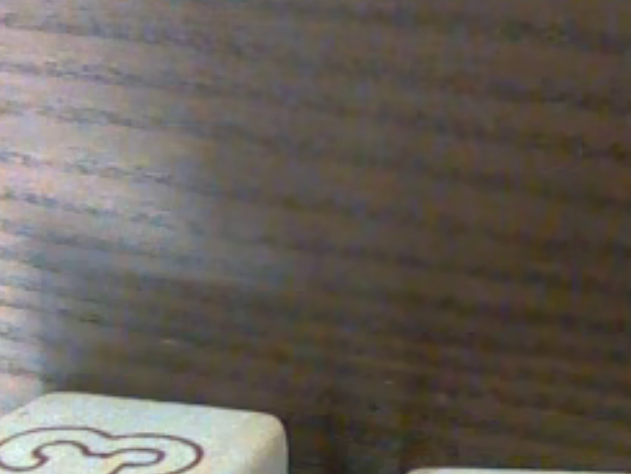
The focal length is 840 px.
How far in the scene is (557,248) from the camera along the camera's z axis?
83mm

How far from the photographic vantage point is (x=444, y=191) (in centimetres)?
8.6

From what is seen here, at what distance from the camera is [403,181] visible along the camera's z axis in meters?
0.09

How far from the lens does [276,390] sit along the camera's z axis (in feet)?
0.32

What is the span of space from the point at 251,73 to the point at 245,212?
0.047ft

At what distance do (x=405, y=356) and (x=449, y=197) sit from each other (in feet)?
0.06

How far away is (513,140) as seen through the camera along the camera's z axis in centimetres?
8.3

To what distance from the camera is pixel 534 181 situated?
0.08 meters

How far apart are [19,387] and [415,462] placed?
47mm

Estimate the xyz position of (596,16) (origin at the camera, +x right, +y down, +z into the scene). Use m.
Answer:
(0.027, -0.021, 0.078)

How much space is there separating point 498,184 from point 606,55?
1.6 centimetres

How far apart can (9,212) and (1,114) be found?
0.01 metres

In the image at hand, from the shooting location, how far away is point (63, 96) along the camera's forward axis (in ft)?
0.32

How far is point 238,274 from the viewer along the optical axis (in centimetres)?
9.5

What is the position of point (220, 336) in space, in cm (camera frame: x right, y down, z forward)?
(-1.0, 1.1, 9.7)

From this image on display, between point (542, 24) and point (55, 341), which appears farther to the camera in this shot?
point (55, 341)

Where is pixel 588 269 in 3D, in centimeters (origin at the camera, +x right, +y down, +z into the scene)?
(2.8, 0.3, 8.2)

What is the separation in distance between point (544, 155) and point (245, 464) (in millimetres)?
43

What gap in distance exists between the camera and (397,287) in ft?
0.29

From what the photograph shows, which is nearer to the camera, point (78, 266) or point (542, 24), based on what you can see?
point (542, 24)
